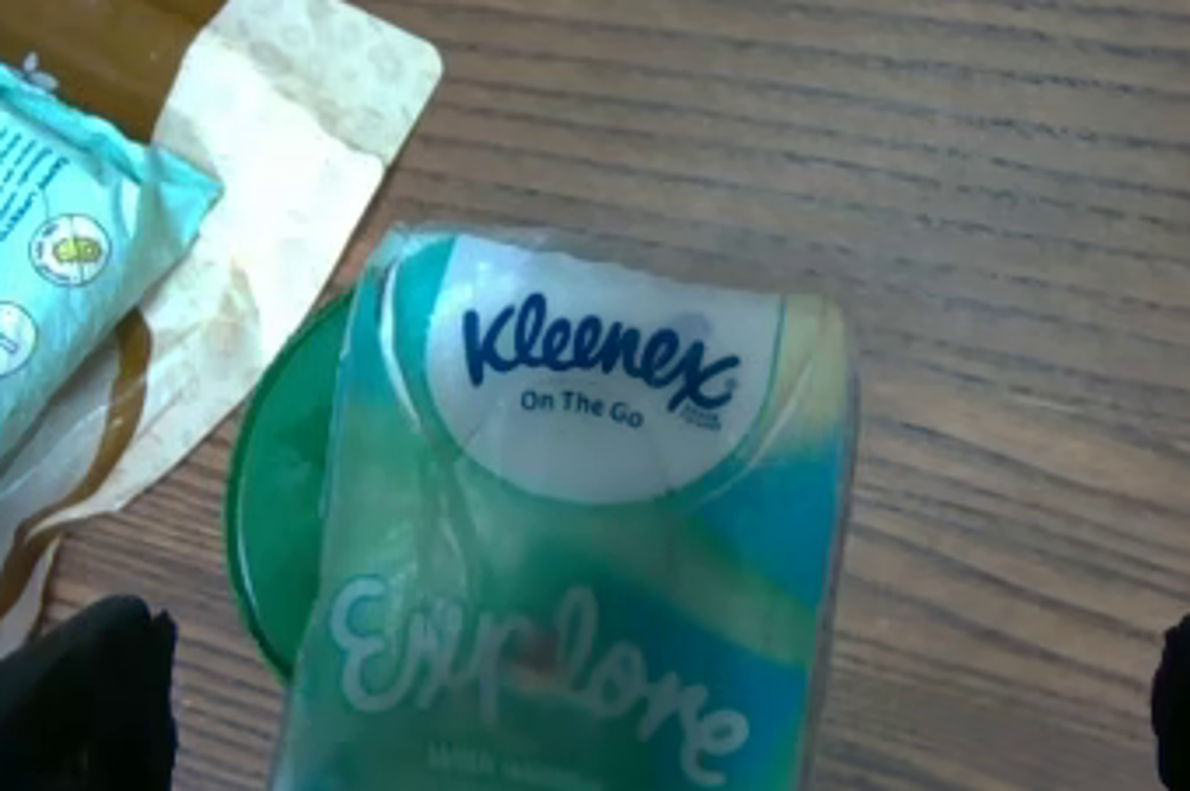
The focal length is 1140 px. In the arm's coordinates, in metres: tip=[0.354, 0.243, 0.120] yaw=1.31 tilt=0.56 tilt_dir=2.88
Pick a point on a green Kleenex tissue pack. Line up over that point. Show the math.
Green Kleenex tissue pack: at (547, 547)
Spot straight below the gripper: (691, 626)
Gap right in the picture ≈ -0.014 m
Gap up in the picture ≈ 0.008 m
Picture right, in the arm's axes = (cos(yaw), sin(yaw)) = (cos(1.31), sin(1.31)) = (0.258, 0.966)
Picture up, in the arm's axes = (-sin(yaw), cos(yaw)) = (-0.966, 0.258)
Move = gap right × picture right + gap up × picture up = -0.014 × (0.258, 0.966) + 0.008 × (-0.966, 0.258) = (-0.011, -0.011) m
New position = tip + move = (0.354, 0.243) + (-0.011, -0.011) = (0.343, 0.232) m
Distance to move = √((-0.011)² + (-0.011)²) = 0.016 m
Lined up to begin with (within 0.02 m)? 0.016 < 0.02, so yes
